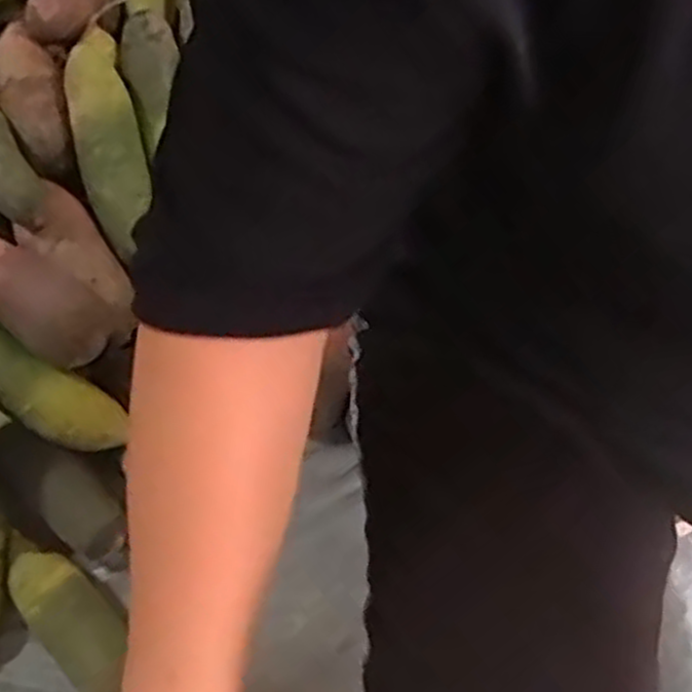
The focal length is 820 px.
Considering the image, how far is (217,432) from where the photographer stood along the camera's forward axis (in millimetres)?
313

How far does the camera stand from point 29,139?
786mm

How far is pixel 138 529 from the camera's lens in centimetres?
30.3

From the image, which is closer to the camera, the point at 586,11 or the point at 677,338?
the point at 586,11

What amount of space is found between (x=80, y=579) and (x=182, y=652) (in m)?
0.43

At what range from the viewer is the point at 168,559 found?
29.9 centimetres

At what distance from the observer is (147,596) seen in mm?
297

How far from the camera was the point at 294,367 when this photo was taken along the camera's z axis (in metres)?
0.33

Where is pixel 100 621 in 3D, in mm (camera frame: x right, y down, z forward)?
(-204, 230, 674)

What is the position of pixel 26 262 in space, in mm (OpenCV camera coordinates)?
(-263, -68, 693)

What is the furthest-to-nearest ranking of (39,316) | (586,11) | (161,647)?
(39,316)
(161,647)
(586,11)

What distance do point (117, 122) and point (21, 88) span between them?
9.9 centimetres

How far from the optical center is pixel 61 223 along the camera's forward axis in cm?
73.7

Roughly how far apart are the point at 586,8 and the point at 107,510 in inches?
24.40

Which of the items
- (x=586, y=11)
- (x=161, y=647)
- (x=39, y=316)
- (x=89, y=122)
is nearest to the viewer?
(x=586, y=11)

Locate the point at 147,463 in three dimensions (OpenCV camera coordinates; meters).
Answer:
(-0.075, 0.045, 0.309)

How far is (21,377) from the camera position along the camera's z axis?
2.282 ft

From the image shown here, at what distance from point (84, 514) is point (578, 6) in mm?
622

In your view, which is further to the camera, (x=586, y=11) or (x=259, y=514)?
(x=259, y=514)

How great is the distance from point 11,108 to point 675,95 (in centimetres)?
71.4

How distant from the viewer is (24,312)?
2.100ft

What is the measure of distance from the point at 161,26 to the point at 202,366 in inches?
23.67
